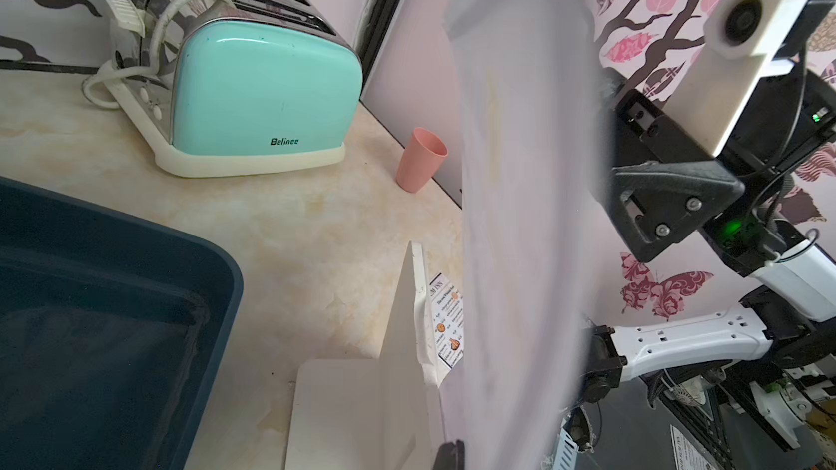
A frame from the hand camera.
Q: Suppose the picture is shown in a mirror. Does the mint toaster then appear on the left?
A: No.
Q: If this were one lens of a stereo pair, which would show the smaller disparity between left and right images: the pink cup or the mint toaster?
A: The pink cup.
Q: If a robot asked for the rightmost of the mint toaster and the pink cup picked the mint toaster, did it make a mistake?
A: Yes.
Q: If the pink cup and the mint toaster swapped places, would the pink cup end up farther from the camera than it is now?
A: No.
Q: Is it false that the dark blue rectangular plastic tray at pixel (107, 296) sits left of the photo's centre?
A: No.
